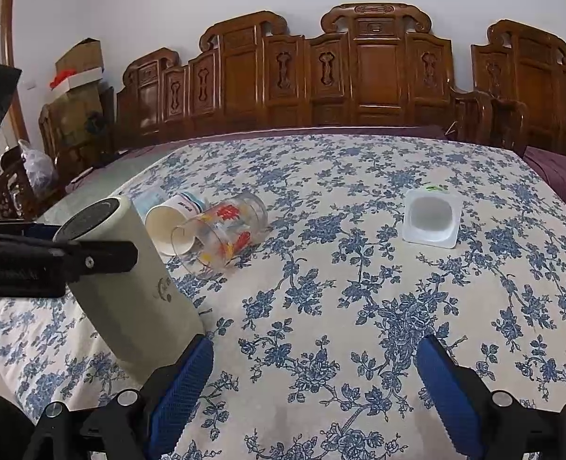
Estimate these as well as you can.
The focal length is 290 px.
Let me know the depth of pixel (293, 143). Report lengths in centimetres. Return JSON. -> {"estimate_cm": 69.8}
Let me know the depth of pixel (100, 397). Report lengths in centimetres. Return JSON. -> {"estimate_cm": 18.6}
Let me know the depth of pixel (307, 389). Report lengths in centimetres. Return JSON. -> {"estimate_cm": 18.1}
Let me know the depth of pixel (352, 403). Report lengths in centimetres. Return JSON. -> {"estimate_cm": 16.5}
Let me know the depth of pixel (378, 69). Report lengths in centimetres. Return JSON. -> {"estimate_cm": 114.5}
